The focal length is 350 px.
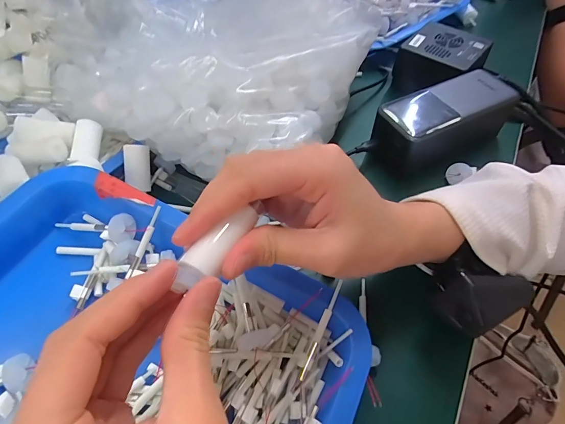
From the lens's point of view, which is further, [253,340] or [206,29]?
[206,29]

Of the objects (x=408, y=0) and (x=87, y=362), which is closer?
(x=87, y=362)

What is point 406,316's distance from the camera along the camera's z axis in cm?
24.5

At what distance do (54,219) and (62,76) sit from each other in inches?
6.60

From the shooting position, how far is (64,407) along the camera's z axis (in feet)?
0.338

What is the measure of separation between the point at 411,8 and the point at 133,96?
38.4 centimetres

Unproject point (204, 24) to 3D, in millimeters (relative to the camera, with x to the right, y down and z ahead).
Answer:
(-62, -149, 277)

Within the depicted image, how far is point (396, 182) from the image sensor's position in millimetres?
335

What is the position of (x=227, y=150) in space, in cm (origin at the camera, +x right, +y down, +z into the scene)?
(-4.5, -5.0, 28.4)

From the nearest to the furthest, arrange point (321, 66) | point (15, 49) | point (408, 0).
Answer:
point (321, 66)
point (15, 49)
point (408, 0)

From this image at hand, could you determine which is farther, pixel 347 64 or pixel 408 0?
pixel 408 0

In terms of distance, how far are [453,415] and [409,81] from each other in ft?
1.087

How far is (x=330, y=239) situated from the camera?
0.555ft

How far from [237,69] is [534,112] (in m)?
0.319

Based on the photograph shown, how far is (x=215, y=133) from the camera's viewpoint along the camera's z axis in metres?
0.280

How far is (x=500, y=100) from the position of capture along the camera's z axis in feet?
1.039

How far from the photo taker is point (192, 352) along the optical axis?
0.424 feet

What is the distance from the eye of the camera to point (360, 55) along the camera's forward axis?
32.5 cm

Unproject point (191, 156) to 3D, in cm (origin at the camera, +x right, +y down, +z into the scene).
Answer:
(-7.6, -4.7, 29.1)

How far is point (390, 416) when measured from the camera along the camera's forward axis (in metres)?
0.221

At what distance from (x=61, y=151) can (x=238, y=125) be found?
0.469 ft

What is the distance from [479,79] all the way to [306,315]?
0.276m

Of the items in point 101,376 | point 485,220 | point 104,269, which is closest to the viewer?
point 101,376
